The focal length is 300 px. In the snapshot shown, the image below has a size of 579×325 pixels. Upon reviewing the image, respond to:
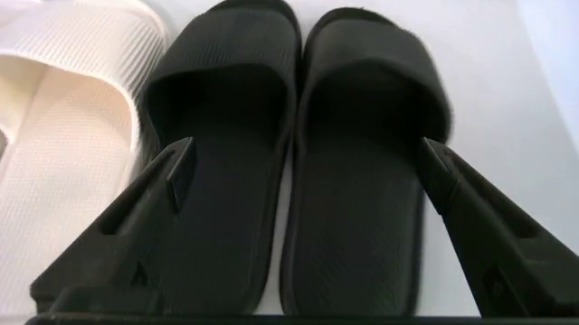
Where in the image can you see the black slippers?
(226,181)

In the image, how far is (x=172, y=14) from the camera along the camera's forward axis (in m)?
0.283

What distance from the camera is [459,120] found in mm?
248

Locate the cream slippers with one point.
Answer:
(62, 135)
